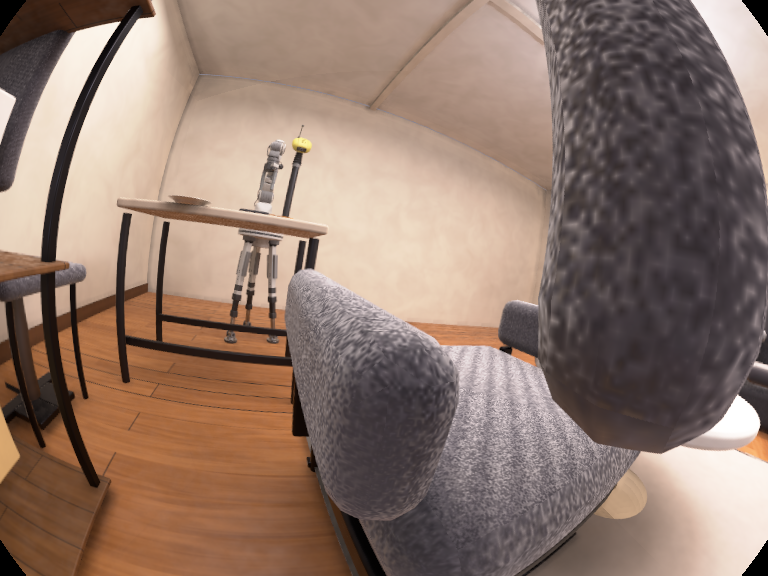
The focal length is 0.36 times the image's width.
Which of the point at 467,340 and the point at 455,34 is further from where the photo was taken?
the point at 467,340

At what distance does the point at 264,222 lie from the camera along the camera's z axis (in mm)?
981

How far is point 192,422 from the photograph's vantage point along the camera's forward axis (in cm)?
79.8

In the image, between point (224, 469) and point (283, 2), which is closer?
point (224, 469)

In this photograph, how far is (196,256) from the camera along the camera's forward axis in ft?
8.403

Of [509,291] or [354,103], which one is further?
[509,291]

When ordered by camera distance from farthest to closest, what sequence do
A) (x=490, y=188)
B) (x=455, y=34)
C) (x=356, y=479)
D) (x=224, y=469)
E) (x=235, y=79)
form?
(x=490, y=188)
(x=235, y=79)
(x=455, y=34)
(x=224, y=469)
(x=356, y=479)

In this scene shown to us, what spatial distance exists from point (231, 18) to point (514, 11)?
2.318 meters

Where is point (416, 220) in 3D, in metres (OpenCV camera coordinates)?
(0.423, -0.879, 3.515)

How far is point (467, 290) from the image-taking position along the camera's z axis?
4002mm

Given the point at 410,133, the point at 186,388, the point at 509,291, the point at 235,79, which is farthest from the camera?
the point at 509,291

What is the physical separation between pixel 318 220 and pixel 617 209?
124.71 inches

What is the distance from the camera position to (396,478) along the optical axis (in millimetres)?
155

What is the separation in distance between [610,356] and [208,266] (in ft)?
10.734

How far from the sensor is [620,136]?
76mm

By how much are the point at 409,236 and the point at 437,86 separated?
1887mm

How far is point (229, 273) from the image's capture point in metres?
2.740

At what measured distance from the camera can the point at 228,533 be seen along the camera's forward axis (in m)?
0.415

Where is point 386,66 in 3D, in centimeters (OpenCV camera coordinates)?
(2.5, -221.8, 215.2)

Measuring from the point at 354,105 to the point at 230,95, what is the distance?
1562 mm

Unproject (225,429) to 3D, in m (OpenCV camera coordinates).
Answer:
(-0.602, 0.538, 0.836)

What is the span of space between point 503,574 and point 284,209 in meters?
2.031

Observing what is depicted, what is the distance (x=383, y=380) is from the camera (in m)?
0.155
